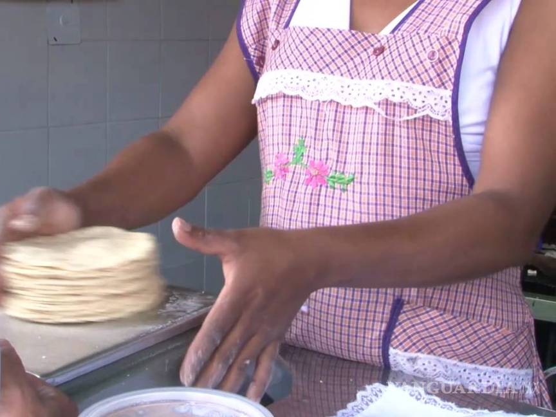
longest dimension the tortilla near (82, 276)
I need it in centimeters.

~14.0 cm

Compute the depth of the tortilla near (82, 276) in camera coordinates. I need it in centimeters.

~118.1 cm

